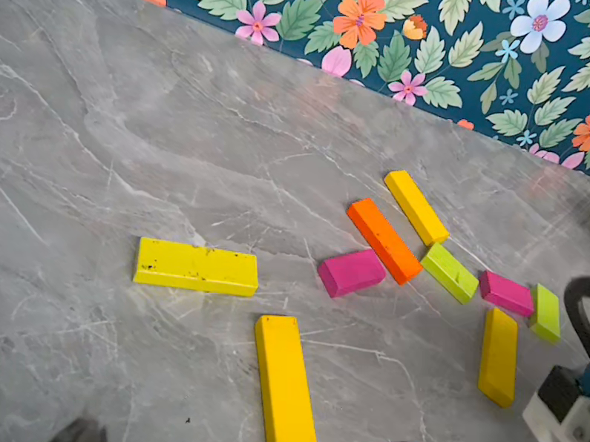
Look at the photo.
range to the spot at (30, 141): 40.7 centimeters
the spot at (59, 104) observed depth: 44.0 centimeters
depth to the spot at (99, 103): 46.0 centimeters
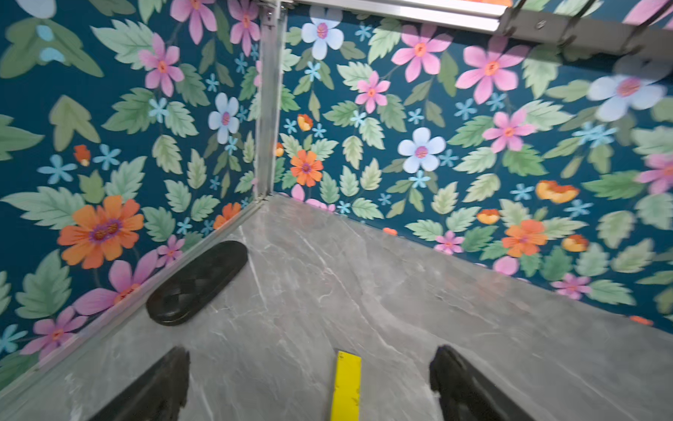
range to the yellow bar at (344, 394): 27.5 centimeters
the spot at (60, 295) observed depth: 27.4 centimeters
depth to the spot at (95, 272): 30.8 centimeters
